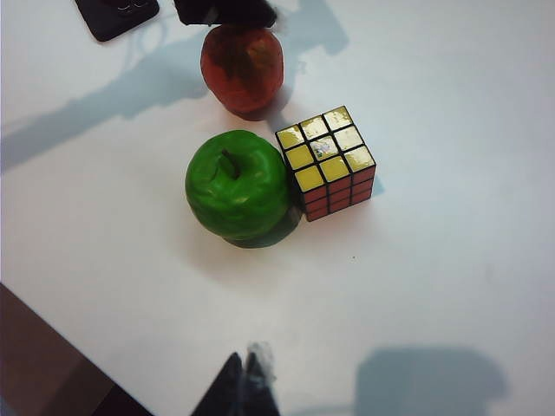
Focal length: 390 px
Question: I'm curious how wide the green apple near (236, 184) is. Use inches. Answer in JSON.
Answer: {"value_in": 2.9}

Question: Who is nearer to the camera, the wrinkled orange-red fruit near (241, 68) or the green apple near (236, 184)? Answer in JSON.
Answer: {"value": "green apple"}

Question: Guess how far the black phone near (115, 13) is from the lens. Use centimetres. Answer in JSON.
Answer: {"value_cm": 43.6}

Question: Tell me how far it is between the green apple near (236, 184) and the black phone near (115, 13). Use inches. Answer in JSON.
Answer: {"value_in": 11.6}

